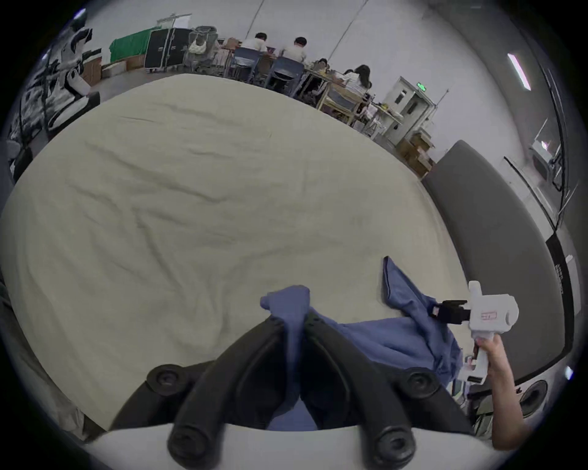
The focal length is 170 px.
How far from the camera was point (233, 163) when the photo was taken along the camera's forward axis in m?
0.330

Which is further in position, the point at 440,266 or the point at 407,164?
the point at 407,164

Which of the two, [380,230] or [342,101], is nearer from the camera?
[380,230]

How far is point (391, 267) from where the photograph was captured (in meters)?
0.335

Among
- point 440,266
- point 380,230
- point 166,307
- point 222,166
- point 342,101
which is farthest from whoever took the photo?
point 342,101

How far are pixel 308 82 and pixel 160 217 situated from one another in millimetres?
4023

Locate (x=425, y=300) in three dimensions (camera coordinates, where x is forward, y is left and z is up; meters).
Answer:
(0.318, -0.312, -0.152)

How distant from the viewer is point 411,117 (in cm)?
416.3

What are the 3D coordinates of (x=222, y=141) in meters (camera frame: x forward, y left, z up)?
(0.359, 0.172, 0.229)

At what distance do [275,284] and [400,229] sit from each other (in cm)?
42.9

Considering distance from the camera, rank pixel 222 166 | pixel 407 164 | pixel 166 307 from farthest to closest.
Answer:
pixel 407 164, pixel 222 166, pixel 166 307

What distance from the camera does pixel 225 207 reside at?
268 millimetres

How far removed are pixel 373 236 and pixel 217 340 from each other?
0.373 meters

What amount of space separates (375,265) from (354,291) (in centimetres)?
9.3

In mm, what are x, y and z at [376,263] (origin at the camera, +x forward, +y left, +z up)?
(340, -174, -59)

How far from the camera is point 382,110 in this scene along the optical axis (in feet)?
6.703

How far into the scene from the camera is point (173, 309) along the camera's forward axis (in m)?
0.163

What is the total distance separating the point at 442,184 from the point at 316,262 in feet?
4.024

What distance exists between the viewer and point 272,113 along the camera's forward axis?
58.4 cm

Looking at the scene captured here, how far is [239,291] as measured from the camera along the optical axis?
20.9 cm

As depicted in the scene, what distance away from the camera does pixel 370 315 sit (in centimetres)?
26.6

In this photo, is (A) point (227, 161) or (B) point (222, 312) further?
(A) point (227, 161)

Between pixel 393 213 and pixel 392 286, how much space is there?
293mm
